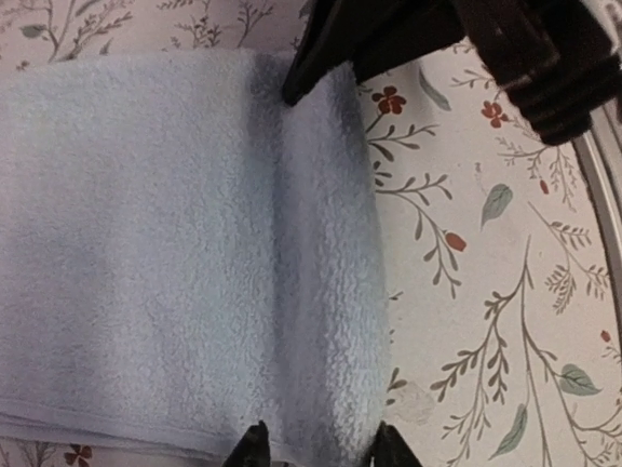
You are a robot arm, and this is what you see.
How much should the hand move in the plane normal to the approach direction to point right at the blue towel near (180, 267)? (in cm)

Left by 5.2 cm, up by 2.7 cm

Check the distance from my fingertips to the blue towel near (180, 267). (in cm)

Around 7.8 cm

